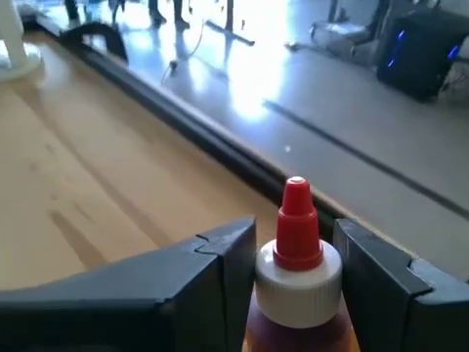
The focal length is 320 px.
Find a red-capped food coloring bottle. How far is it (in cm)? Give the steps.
Position in the image: (296, 321)
Edge pixels: (256, 264), (341, 264)
Span in pixels = 341 − 256 = 85 px
Actual span ≈ 2.4 cm
Depth = focal length × actual span / span in pixels = 320 × 2.4 / 85 = 9.0 cm
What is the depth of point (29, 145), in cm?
30.0
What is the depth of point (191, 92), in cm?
214.8
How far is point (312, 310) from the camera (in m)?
0.09
